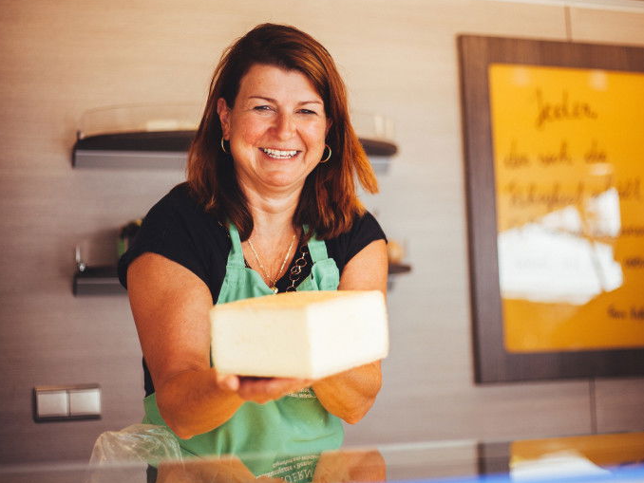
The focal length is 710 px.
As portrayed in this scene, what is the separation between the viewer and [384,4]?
74.8 inches

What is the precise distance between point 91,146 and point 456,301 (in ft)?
3.34

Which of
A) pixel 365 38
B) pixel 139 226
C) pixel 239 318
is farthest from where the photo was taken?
pixel 365 38

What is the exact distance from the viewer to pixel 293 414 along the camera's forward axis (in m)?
1.03

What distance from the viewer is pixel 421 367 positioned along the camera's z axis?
1878 millimetres

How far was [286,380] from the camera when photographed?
0.63m

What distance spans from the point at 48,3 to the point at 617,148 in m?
1.60

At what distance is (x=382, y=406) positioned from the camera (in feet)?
6.00

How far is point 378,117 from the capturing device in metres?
1.68

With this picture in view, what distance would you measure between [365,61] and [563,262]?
805 mm

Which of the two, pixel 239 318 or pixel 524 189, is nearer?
pixel 239 318

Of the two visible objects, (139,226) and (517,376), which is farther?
(517,376)

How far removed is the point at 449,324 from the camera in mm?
1913

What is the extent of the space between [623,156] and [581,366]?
2.07 feet

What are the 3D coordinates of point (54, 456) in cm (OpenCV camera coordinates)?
(-61, 49, 162)

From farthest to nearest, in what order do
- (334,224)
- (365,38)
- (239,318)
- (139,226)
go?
(365,38)
(139,226)
(334,224)
(239,318)

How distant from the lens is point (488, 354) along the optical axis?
1919mm

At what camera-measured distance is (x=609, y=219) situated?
6.77ft

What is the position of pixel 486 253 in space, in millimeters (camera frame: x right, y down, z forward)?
(453, 34, 1937)

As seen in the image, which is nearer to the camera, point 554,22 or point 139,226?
point 139,226

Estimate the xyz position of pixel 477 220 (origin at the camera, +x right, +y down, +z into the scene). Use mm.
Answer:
(424, -57, 1926)

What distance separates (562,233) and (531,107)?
37 centimetres

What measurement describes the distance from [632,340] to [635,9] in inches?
38.9
